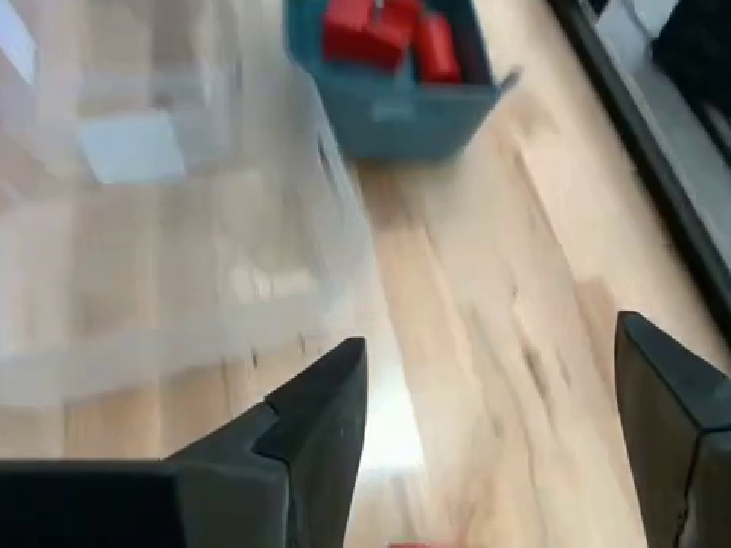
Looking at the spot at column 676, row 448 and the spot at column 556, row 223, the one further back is the spot at column 556, row 223.
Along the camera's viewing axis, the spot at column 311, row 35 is 408 mm out.
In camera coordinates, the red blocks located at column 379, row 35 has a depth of 378 mm.
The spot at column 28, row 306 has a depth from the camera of 281 mm.
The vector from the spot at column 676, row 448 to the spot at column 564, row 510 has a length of 226 mm.
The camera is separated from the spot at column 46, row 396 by 260 mm.
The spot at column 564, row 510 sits 258 mm from the camera.
